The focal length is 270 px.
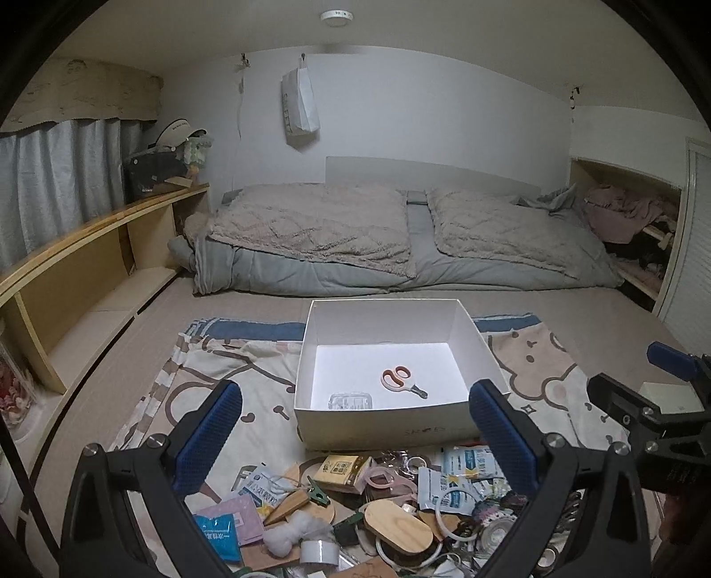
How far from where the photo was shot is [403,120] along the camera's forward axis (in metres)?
1.00

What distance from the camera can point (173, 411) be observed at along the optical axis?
1.258 feet

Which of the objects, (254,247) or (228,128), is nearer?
(254,247)

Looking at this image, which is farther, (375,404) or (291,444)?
(375,404)

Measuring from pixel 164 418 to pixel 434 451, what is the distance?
1.505 ft

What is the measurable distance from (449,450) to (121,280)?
3.913 feet

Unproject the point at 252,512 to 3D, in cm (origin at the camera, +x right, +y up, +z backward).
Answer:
(-12.4, -25.5, -24.7)

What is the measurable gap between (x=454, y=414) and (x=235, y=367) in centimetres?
42.6

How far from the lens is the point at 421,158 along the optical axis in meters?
1.09

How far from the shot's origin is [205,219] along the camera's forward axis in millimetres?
854

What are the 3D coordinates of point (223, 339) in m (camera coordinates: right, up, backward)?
(-0.300, -0.079, -0.580)

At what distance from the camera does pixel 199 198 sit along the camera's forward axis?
43.13 inches

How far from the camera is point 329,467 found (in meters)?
0.33

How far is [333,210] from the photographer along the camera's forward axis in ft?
3.10

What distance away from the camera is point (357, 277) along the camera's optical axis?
2.792 ft

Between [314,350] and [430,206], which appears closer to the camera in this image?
[314,350]

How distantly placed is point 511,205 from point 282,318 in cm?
108.0
